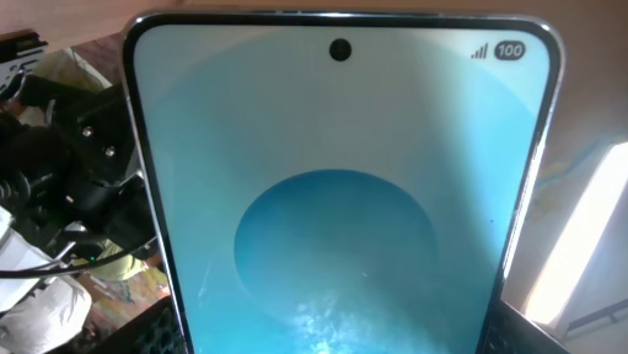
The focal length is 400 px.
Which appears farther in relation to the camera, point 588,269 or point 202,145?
point 588,269

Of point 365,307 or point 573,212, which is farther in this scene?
point 573,212

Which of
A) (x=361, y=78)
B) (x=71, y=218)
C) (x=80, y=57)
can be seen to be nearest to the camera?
(x=361, y=78)

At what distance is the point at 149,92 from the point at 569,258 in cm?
222.6

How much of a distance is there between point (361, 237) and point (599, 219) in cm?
228.2

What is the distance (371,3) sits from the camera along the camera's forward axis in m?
0.744

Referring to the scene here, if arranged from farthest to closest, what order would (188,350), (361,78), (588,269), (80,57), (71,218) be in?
(80,57) > (588,269) > (71,218) > (188,350) > (361,78)

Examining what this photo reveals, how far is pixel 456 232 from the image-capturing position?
0.076m

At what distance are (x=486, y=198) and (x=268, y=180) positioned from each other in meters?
0.041

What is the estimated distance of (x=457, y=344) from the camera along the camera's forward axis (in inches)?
3.43

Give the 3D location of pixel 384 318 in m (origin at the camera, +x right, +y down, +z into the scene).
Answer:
(0.015, 0.031, 0.085)

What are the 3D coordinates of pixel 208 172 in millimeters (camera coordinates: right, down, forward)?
(-19, -1, 74)

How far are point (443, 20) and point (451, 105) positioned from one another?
1.4cm

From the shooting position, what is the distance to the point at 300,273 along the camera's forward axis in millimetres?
82

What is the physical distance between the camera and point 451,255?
0.256ft

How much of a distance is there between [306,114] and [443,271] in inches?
1.65

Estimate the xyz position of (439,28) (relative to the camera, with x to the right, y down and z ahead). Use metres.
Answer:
(0.020, -0.023, 0.062)

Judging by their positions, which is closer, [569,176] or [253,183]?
[253,183]

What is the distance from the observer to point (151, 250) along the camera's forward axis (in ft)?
1.360

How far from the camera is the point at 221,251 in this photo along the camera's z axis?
81mm

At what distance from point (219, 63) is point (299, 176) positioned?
0.078 ft

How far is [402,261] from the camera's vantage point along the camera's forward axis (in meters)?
0.079

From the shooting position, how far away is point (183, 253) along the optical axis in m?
0.082
